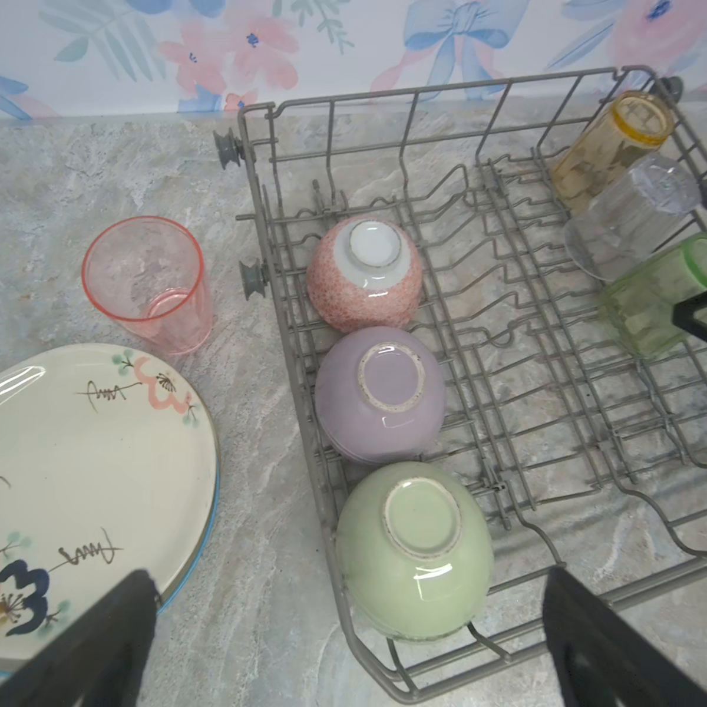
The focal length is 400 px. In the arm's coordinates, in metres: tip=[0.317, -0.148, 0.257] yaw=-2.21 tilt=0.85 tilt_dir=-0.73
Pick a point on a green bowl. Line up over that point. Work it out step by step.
Green bowl: pixel (411, 538)
Going straight down, the gripper lands at: (315, 549)
Error right in the image ≈ 0.058 m
Error up in the image ≈ 0.008 m
Image right, in the arm's axes = (cos(yaw), sin(yaw)) = (cos(-2.21), sin(-2.21)) = (-0.597, -0.803)
Image up, in the arm's axes = (-sin(yaw), cos(yaw)) = (0.803, -0.597)
Move = error right × image right + error up × image up = 0.058 × (-0.597, -0.803) + 0.008 × (0.803, -0.597) = (-0.028, -0.051) m
New position = tip + move = (0.317, -0.148) + (-0.028, -0.051) = (0.289, -0.199) m
Length of the move = √((-0.028)² + (-0.051)²) = 0.058 m
Lined up already (within 0.02 m)? 0.058 ≥ 0.02, so no
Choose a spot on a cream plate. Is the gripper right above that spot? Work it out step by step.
Cream plate: pixel (65, 487)
Going straight down, the gripper lands at: (315, 549)
Error right in the image ≈ -0.185 m
Error up in the image ≈ 0.042 m
Image right, in the arm's axes = (cos(yaw), sin(yaw)) = (cos(-2.21), sin(-2.21)) = (-0.597, -0.803)
Image up, in the arm's axes = (-sin(yaw), cos(yaw)) = (0.803, -0.597)
Move = error right × image right + error up × image up = -0.185 × (-0.597, -0.803) + 0.042 × (0.803, -0.597) = (0.144, 0.123) m
New position = tip + move = (0.317, -0.148) + (0.144, 0.123) = (0.461, -0.025) m
Length of the move = √(0.144² + 0.123²) = 0.189 m
Lined up (within 0.02 m)? 0.189 ≥ 0.02, so no
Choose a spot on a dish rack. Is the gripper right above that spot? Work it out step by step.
Dish rack: pixel (627, 465)
Going straight down, the gripper lands at: (315, 549)
Error right in the image ≈ 0.288 m
Error up in the image ≈ 0.063 m
Image right, in the arm's axes = (cos(yaw), sin(yaw)) = (cos(-2.21), sin(-2.21)) = (-0.597, -0.803)
Image up, in the arm's axes = (-sin(yaw), cos(yaw)) = (0.803, -0.597)
Move = error right × image right + error up × image up = 0.288 × (-0.597, -0.803) + 0.063 × (0.803, -0.597) = (-0.121, -0.269) m
New position = tip + move = (0.317, -0.148) + (-0.121, -0.269) = (0.196, -0.417) m
Length of the move = √((-0.121)² + (-0.269)²) = 0.295 m
Lined up (within 0.02 m)? 0.295 ≥ 0.02, so no
